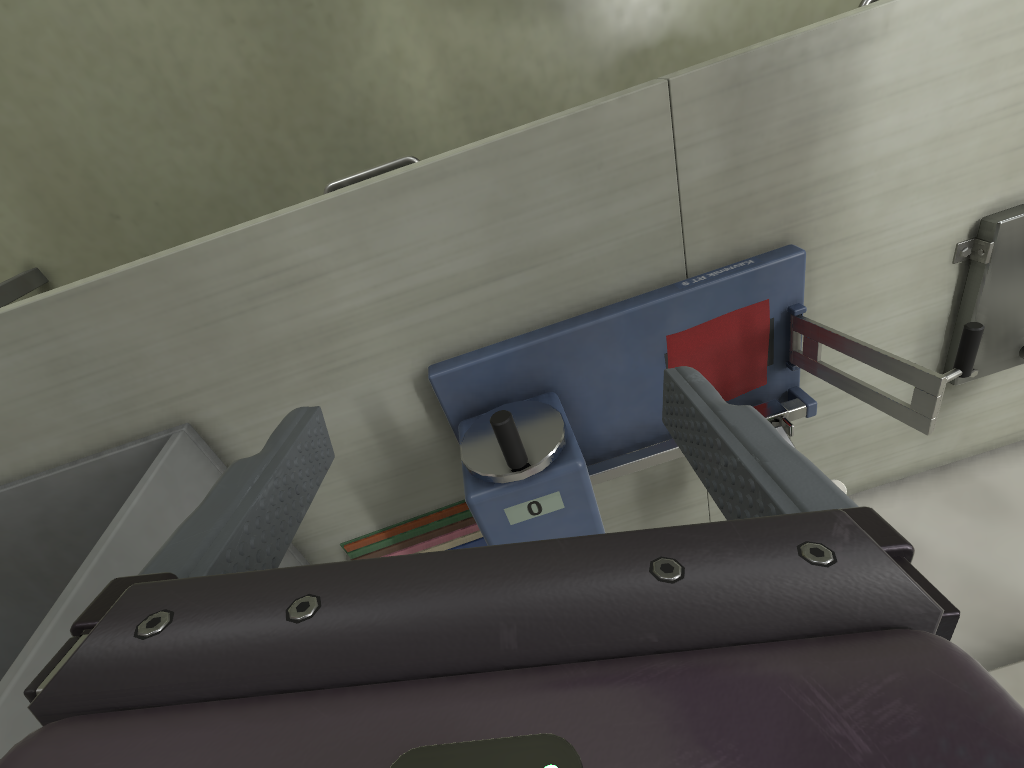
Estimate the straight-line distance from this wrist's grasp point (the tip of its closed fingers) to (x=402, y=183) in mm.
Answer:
399

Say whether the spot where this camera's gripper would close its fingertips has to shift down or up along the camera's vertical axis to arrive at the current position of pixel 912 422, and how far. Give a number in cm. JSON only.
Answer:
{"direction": "down", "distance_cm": 2.9}

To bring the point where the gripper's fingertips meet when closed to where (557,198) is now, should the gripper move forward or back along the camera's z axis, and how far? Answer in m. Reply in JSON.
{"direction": "forward", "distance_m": 0.354}

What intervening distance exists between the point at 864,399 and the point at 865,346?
6.8 cm

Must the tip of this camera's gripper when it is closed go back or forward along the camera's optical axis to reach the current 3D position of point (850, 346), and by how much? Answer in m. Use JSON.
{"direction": "forward", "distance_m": 0.370}

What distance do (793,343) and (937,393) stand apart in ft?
0.559

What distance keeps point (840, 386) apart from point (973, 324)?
145 millimetres

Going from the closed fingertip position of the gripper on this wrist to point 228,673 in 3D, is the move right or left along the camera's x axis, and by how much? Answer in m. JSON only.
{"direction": "left", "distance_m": 0.029}

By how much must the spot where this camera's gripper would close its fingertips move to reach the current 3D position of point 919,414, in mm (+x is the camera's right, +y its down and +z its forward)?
(410, 21, 326)

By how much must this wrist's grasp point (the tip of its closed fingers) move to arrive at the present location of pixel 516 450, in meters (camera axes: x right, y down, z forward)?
(0.010, 0.054, 0.312)

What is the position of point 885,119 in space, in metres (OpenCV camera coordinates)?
(0.398, -0.282, 0.525)

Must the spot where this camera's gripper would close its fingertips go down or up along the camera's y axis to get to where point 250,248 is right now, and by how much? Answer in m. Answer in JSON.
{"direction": "up", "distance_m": 0.147}

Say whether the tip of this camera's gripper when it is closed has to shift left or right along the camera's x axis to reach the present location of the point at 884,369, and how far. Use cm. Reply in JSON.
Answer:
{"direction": "right", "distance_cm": 38.7}

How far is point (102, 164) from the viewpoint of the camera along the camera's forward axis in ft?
3.702

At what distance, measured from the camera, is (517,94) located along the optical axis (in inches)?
46.39

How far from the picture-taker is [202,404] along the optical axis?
582 millimetres

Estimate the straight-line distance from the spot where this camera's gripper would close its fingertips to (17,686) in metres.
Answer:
0.428

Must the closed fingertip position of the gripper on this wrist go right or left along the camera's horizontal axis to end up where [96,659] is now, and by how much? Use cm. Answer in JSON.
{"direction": "left", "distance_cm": 4.8}

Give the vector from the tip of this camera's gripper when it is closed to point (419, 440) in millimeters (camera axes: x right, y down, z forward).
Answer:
(-118, 66, 494)

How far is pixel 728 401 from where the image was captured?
2.175 feet
